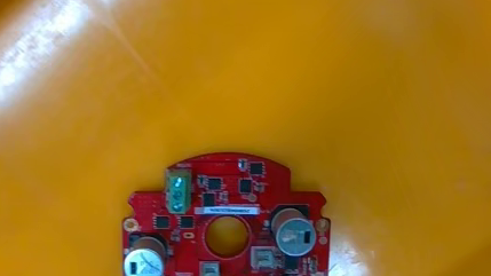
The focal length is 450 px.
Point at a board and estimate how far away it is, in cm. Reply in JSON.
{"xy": [227, 250], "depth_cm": 20.1}
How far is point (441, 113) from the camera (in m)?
0.191
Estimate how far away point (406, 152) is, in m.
0.195
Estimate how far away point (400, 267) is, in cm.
21.1
